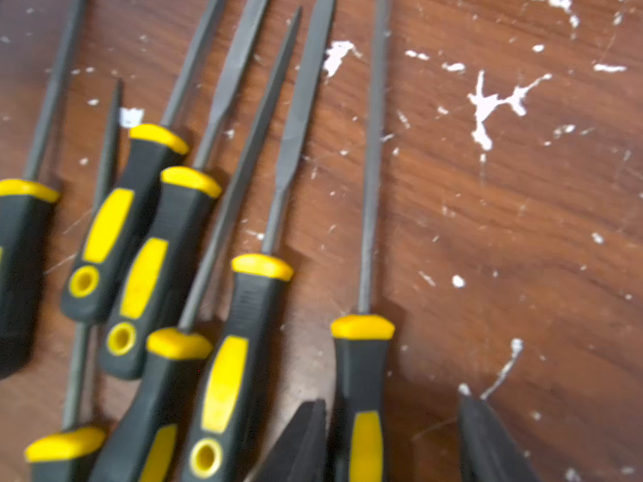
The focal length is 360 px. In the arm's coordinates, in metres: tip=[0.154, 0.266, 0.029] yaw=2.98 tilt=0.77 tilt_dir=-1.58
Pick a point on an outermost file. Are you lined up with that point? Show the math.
Outermost file: at (361, 395)
Going straight down, the gripper lands at: (370, 421)
Gap right in the picture ≈ -0.002 m
Gap up in the picture ≈ 0.006 m
Picture right, in the arm's axes = (cos(yaw), sin(yaw)) = (cos(2.98), sin(2.98)) = (-0.987, 0.161)
Picture up, in the arm's axes = (-sin(yaw), cos(yaw)) = (-0.161, -0.987)
Move = gap right × picture right + gap up × picture up = -0.002 × (-0.987, 0.161) + 0.006 × (-0.161, -0.987) = (0.001, -0.006) m
Target = tip + move = (0.154, 0.266) + (0.001, -0.006) = (0.155, 0.260) m
Length of the move = √(0.001² + (-0.006)²) = 0.006 m
Lined up (within 0.02 m)? 0.006 < 0.02, so yes
